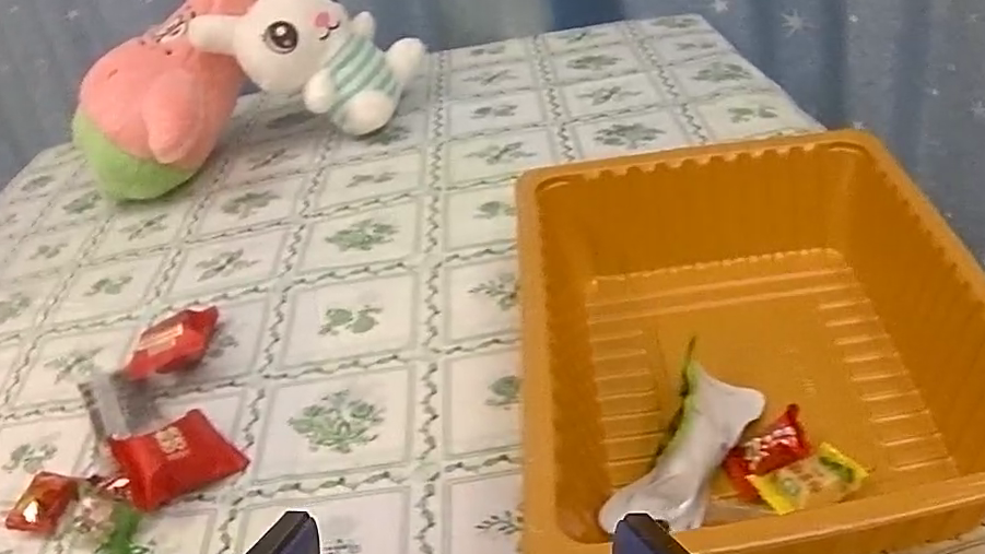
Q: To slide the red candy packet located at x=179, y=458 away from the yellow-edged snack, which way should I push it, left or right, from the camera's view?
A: left
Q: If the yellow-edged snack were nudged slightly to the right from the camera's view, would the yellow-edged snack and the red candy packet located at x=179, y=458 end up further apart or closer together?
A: further apart
